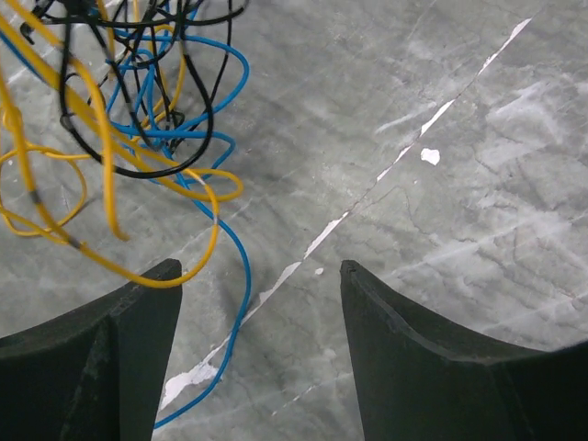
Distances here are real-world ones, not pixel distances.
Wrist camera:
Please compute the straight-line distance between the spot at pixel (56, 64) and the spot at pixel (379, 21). I'd say 16.6cm.
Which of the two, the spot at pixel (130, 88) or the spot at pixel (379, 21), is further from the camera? I'd go with the spot at pixel (130, 88).
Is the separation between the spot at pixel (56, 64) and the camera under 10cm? no
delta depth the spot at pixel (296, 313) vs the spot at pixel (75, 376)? The spot at pixel (296, 313) is 9.0cm farther back.
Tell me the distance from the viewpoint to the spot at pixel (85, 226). 18.7cm, roughly.
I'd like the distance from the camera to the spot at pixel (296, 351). Close to 15.7cm.
